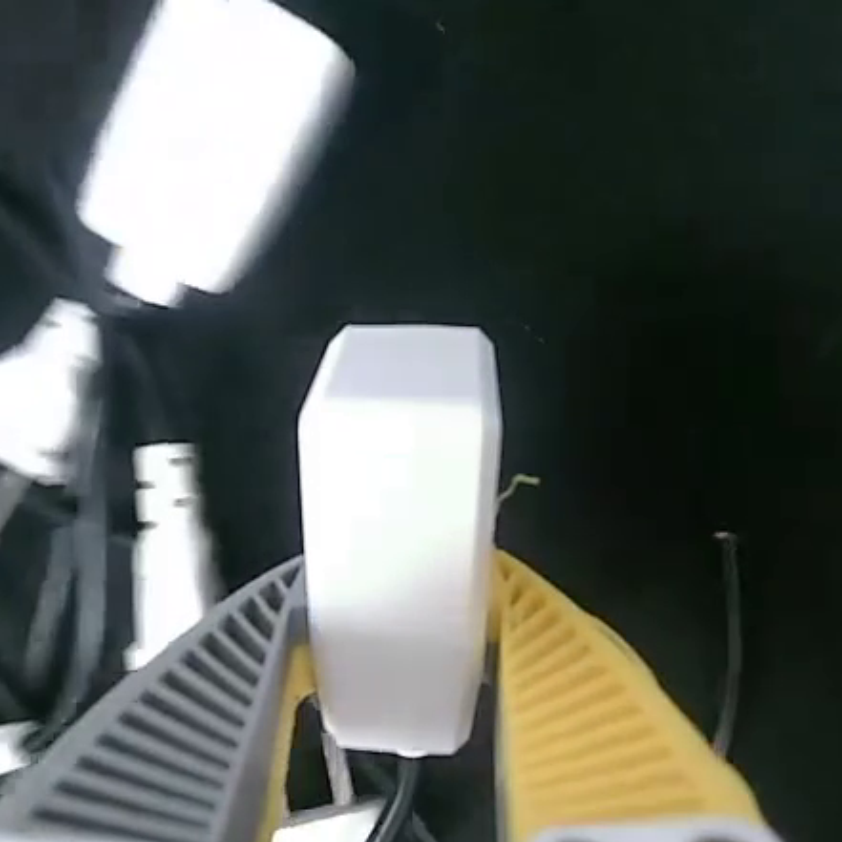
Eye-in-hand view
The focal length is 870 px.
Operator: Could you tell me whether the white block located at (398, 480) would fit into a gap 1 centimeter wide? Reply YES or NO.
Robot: NO
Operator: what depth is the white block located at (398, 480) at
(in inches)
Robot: The camera is 4.0 inches from the white block located at (398, 480).
